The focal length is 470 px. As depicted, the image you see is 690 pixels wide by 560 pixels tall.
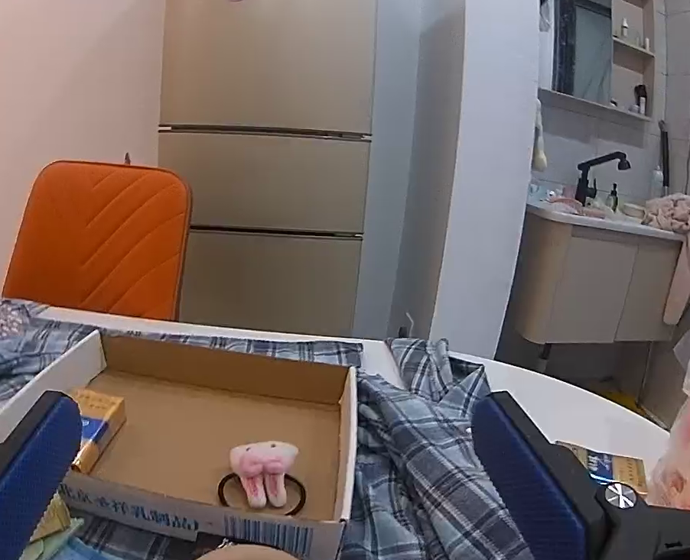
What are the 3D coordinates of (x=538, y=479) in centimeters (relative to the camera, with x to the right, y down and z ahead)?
(3.9, 3.9, 8.1)

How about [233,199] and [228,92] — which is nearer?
[228,92]

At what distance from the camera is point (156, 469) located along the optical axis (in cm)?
29.4

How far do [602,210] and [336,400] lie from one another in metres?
1.545

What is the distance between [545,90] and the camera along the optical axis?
1.597 metres

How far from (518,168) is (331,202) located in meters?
0.557

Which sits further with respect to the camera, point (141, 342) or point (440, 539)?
point (141, 342)

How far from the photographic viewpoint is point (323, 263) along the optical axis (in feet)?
3.879

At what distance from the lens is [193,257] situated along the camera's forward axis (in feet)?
3.744

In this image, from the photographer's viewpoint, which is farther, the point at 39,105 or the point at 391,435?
the point at 39,105

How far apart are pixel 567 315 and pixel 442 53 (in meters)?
0.917

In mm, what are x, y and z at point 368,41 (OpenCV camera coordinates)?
(71, -573, 1035)

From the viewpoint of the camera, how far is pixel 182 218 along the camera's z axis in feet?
1.843

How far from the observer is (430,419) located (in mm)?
357

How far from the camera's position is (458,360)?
0.498 metres

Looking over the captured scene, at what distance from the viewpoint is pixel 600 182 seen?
5.590 feet

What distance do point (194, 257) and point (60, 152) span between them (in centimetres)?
85.0

